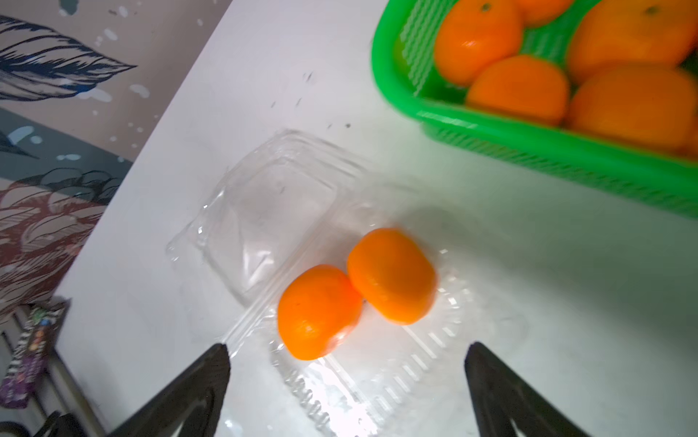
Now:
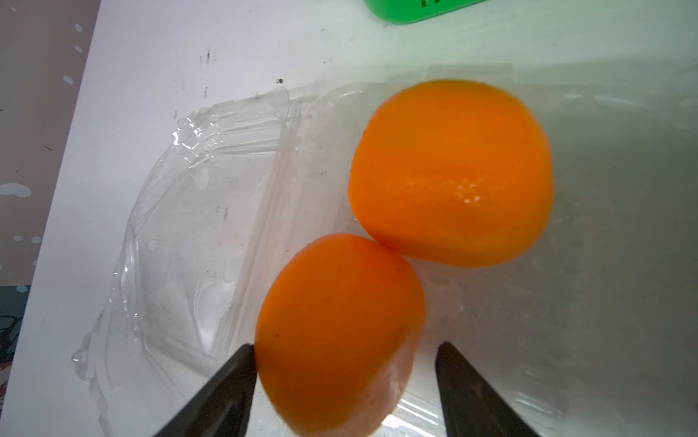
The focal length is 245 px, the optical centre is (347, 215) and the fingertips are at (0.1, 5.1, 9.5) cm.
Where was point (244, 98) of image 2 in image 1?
[320, 136]
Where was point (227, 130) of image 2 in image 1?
[301, 152]
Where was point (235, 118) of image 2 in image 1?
[309, 147]
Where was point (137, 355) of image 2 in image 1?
[198, 263]
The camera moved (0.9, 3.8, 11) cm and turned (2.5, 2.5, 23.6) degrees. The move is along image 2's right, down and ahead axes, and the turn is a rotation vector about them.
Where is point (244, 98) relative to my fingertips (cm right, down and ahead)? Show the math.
Same point in image 1: (320, 136)
Lens distortion: small
With the camera's turn undone = (320, 136) rotated by (-2.5, -2.5, -23.6) degrees = (283, 166)
Parallax in y = 166 − 98 = 68 px
Pixels from centre = 166 − 215 = -49 px
Depth = (focal length × move down − pixels from centre × move ahead) / parallax = (245 × 3.8 − (-49) × 11) / 68 = (931 − (-539)) / 68 = 1470 / 68 = 21.6 cm
Right of the camera ≈ -9.1 cm
Down from the camera ≈ -9.7 cm
Offset = (right, down, depth) − fingertips = (-9.1, -9.7, 21.6) − (0.1, 5.1, 9.5) = (-9.2, -14.8, 12.1) cm
Would the fingertips close on that exact spot? no
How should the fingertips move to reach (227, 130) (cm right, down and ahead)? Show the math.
Same point in image 1: (301, 152)
Lens distortion: small
With the camera's turn undone = (301, 152) rotated by (-2.5, -2.5, -23.6) degrees = (271, 188)
Parallax in y = 188 − 130 = 58 px
Pixels from centre = 188 − 215 = -27 px
Depth = (focal length × move down − pixels from centre × move ahead) / parallax = (245 × 3.8 − (-27) × 11) / 58 = (931 − (-297)) / 58 = 1228 / 58 = 21.2 cm
Right of the camera ≈ -10.4 cm
Down from the camera ≈ -6.9 cm
Offset = (right, down, depth) − fingertips = (-10.4, -6.9, 21.2) − (0.1, 5.1, 9.5) = (-10.5, -12.0, 11.7) cm
Would the fingertips close on that exact spot? no
